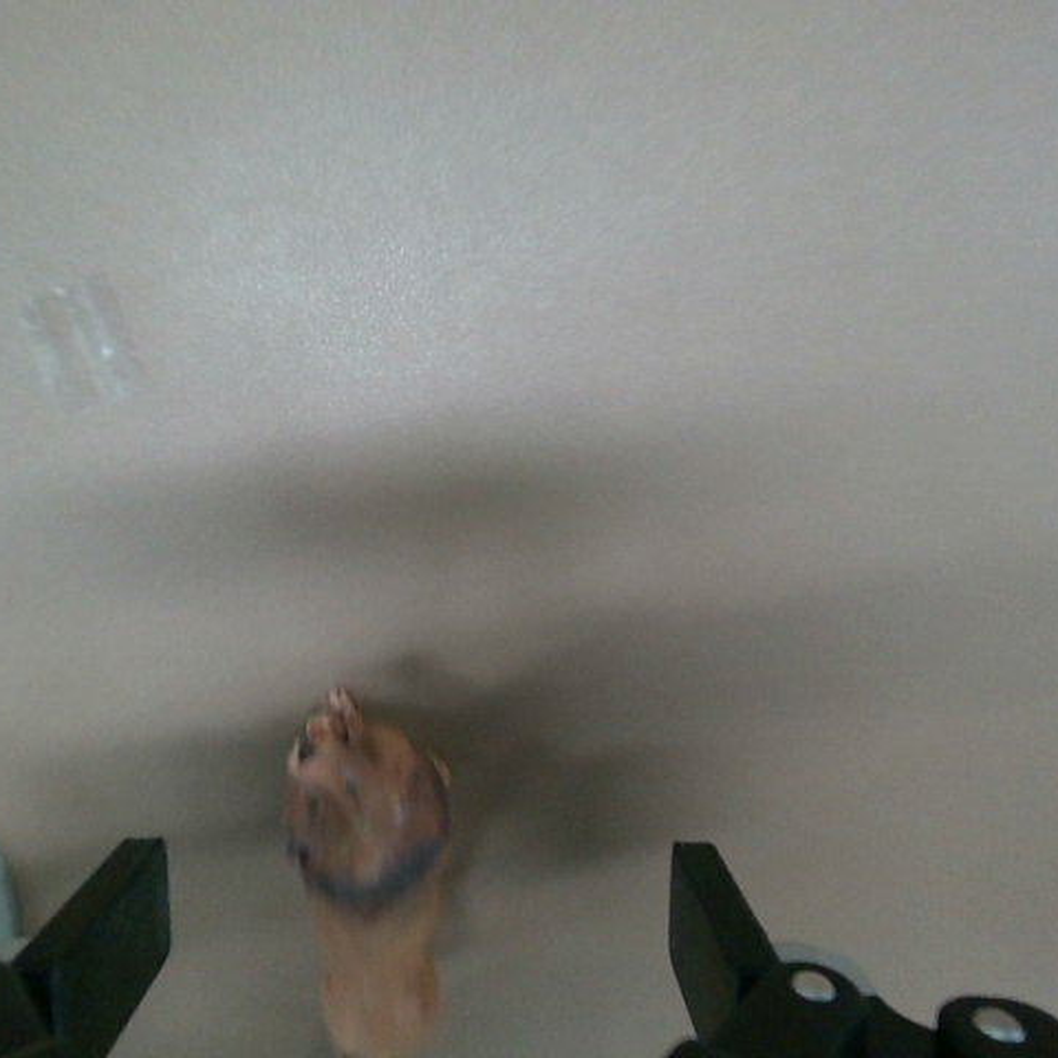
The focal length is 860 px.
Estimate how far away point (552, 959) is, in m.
0.247
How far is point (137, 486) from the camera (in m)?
0.214
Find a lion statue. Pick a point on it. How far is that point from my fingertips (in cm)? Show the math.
Where the fingertips would meet: at (422, 861), depth: about 16.4 cm
Lion statue: at (364, 873), depth: about 16.4 cm
Ahead = object depth - fingertip depth = 16.4 - 16.4 = 0.0 cm
Right of the fingertips: about -1.1 cm
Down from the fingertips: about 0.2 cm
Total distance = sqrt(ahead^2 + right^2 + down^2) = sqrt(0.0^2 + (-1.1)^2 + 0.2^2) = 1.1 cm
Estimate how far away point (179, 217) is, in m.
0.203
